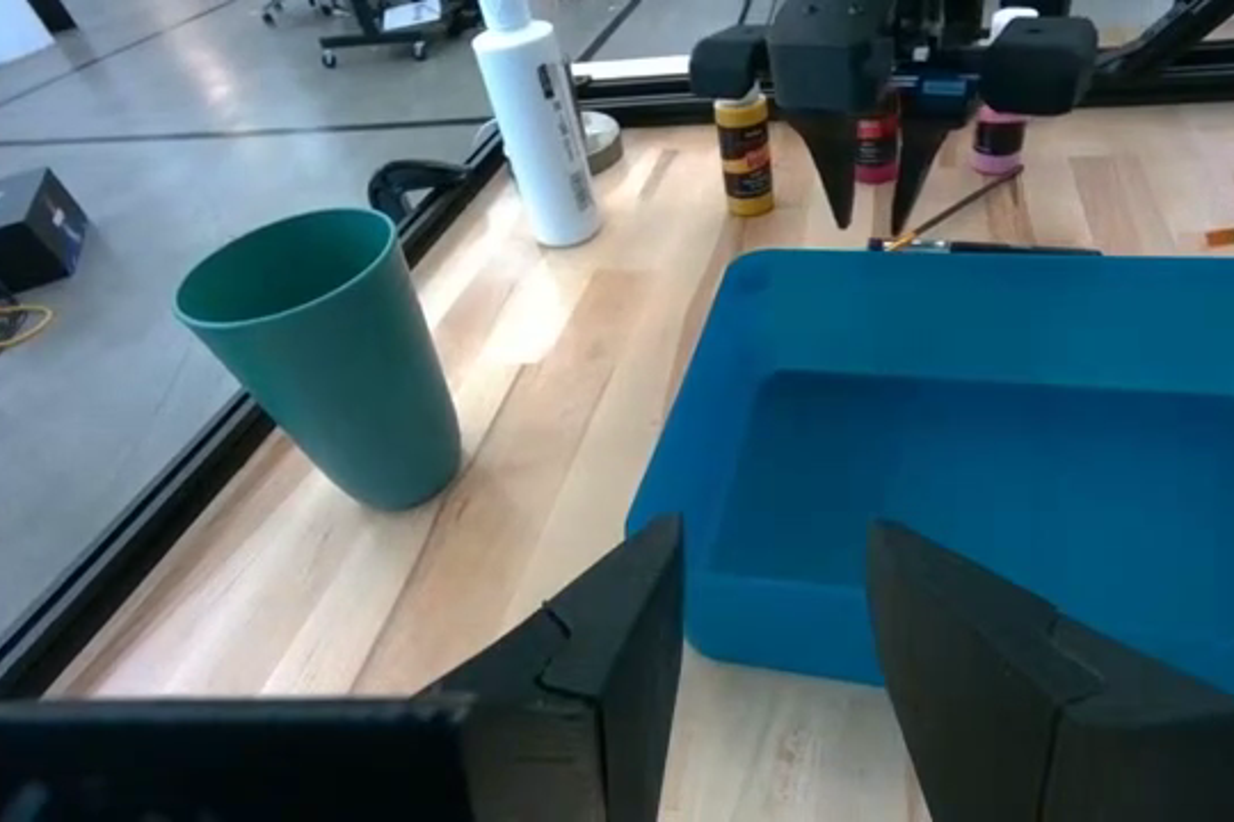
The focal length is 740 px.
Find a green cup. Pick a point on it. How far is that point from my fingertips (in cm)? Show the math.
Where the fingertips would meet: at (776, 546), depth ≈ 11.0 cm
Green cup: at (364, 366), depth ≈ 29.8 cm
Ahead = object depth − fingertip depth = 29.8 − 11.0 = 18.8 cm
Right of the fingertips ≈ -14.9 cm
Down from the fingertips ≈ -3.9 cm
Total distance = √(ahead² + right² + down²) = √(18.8² + (-14.9)² + (-3.9)²) = 24.3 cm
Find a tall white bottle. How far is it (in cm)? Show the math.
Position in the image: (522, 60)
Opposite edges: (501, 130), (575, 108)
Apparent size = √((575 − 501)² + (130 − 108)²) = 77 px
Physical size ≈ 4.9 cm
Depth = focal length × physical size / apparent size = 740 × 4.9 / 77 = 47.1 cm
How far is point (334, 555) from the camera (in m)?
0.34
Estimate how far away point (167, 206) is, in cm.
285.6
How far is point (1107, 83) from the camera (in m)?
0.56
